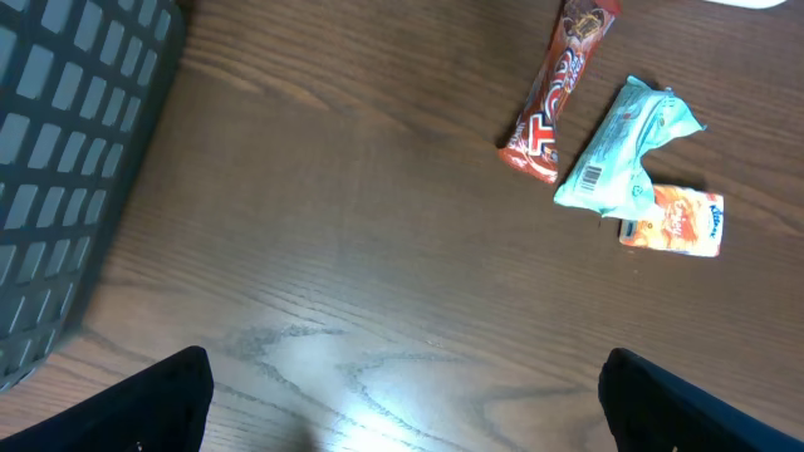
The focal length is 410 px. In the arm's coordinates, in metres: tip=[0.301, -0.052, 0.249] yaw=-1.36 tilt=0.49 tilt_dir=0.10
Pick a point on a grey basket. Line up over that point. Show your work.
Grey basket: pixel (91, 50)
Spot straight below the gripper: (386, 273)
Offset right in the image: about -0.177 m
Offset up in the image: about 0.139 m
Image right, in the arm's axes = (cos(yaw), sin(yaw)) = (cos(-1.36), sin(-1.36)) = (0.209, -0.978)
Image up, in the arm's axes = (-sin(yaw), cos(yaw)) = (0.978, 0.209)
Move = offset right * image right + offset up * image up = -0.177 * (0.209, -0.978) + 0.139 * (0.978, 0.209) = (0.099, 0.202) m
Target = tip + move = (0.301, -0.052) + (0.099, 0.202) = (0.400, 0.150) m
Length of the move = sqrt(0.099^2 + 0.202^2) = 0.225 m
Lined up before moving (within 0.02 m)? 0.225 >= 0.02, so no
